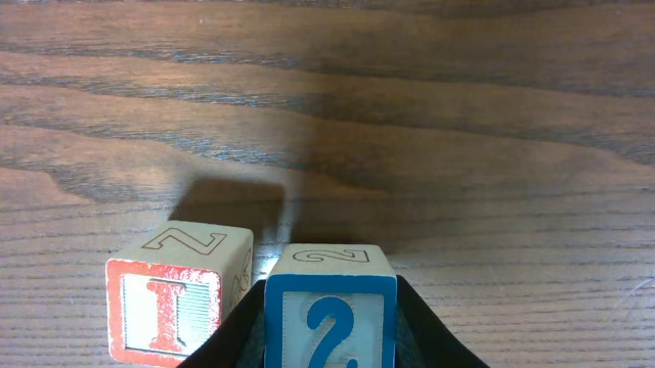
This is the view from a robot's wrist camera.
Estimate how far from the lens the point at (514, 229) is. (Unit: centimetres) approximately 10.6 cm
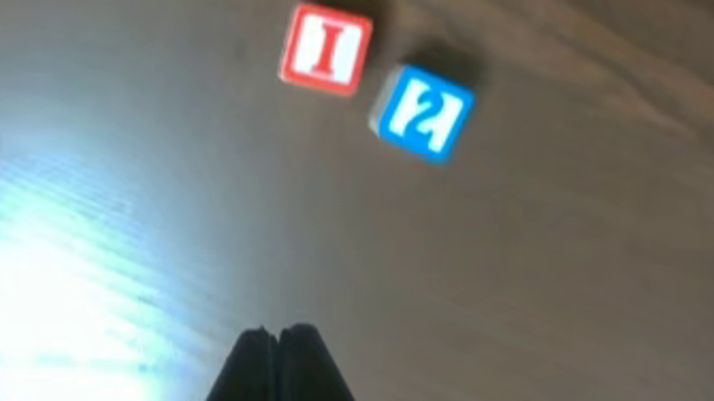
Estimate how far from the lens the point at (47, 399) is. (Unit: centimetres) approximately 31.6 cm
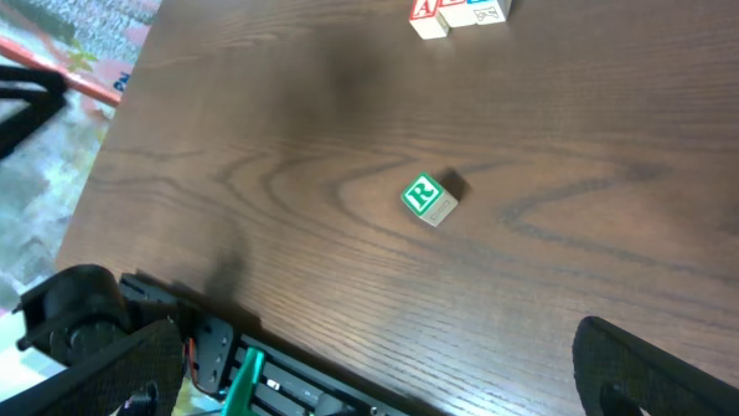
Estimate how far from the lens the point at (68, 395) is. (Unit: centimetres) approximately 6.3 cm
